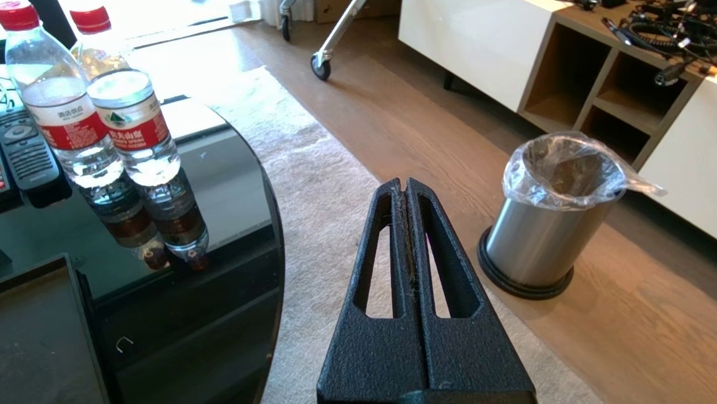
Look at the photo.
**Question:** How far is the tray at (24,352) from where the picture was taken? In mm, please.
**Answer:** about 370 mm

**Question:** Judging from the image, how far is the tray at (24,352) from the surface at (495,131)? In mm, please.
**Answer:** about 1345 mm

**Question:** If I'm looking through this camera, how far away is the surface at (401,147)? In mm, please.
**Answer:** about 1327 mm

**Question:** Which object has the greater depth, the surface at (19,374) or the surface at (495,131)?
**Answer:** the surface at (495,131)

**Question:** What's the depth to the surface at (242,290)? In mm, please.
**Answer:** about 425 mm

